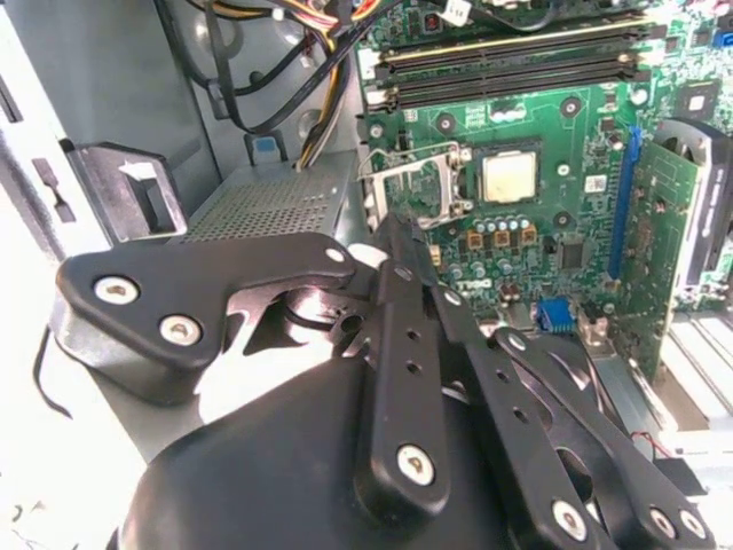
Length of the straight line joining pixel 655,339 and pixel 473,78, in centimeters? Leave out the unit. 19.4
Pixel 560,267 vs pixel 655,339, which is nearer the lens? pixel 655,339
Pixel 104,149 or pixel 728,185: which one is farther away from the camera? pixel 728,185
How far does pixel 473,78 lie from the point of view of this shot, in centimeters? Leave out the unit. 26.3
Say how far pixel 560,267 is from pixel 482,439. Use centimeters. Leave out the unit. 27.8
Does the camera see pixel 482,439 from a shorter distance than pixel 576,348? Yep.
